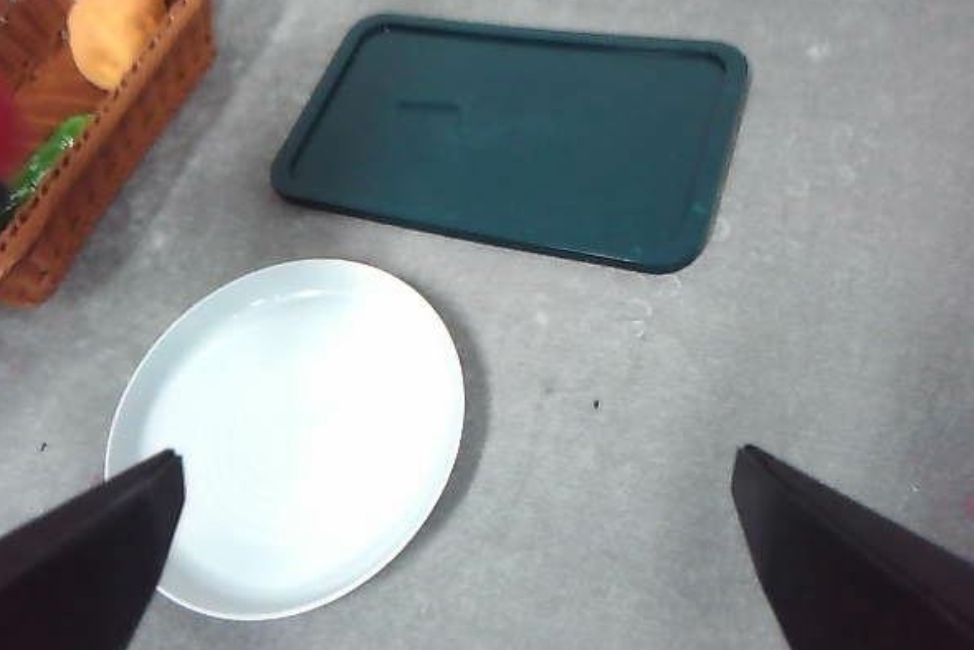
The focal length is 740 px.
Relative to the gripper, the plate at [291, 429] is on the left.
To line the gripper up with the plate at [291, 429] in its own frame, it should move 9 centimeters to the left and 13 centimeters down.
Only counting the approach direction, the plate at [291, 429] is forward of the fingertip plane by 23 centimeters.
